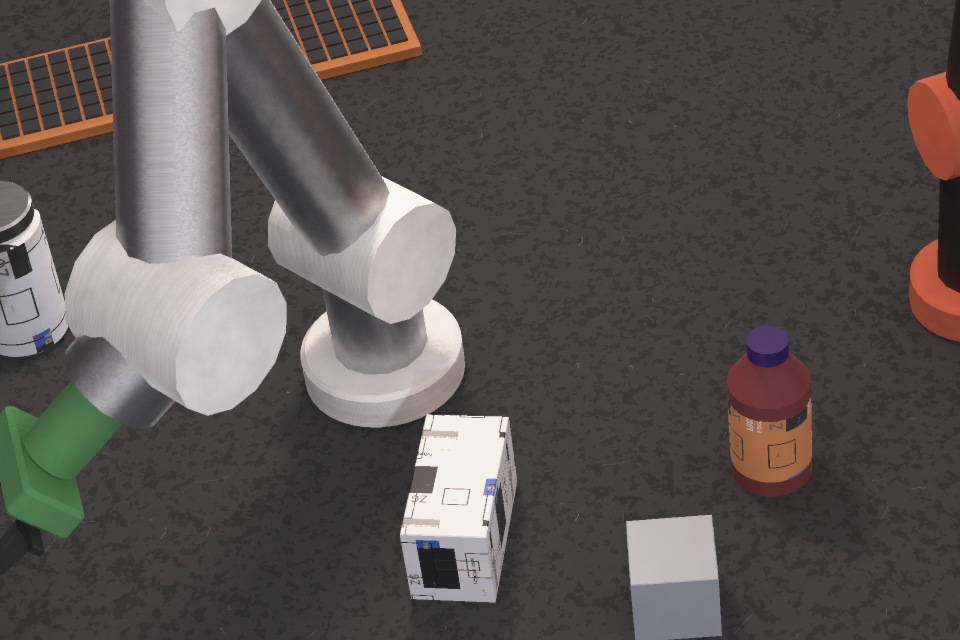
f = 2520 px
Comparing the bottle @ (770, 416) with the surface at (1, 93), the nearer to the camera is the bottle @ (770, 416).
Along the camera's viewing axis, the cube @ (674, 578) is 1.73 meters out.
Subtracting the depth of the box @ (459, 508) from that of the surface at (732, 65) gives 0.46 meters.
The distance from the camera to the surface at (714, 529) comes out to 1.84 meters.
Between the surface at (954, 550) and the surface at (403, 175), the one more in the foreground is the surface at (954, 550).
The camera is separated from the surface at (27, 289) by 2.01 meters.
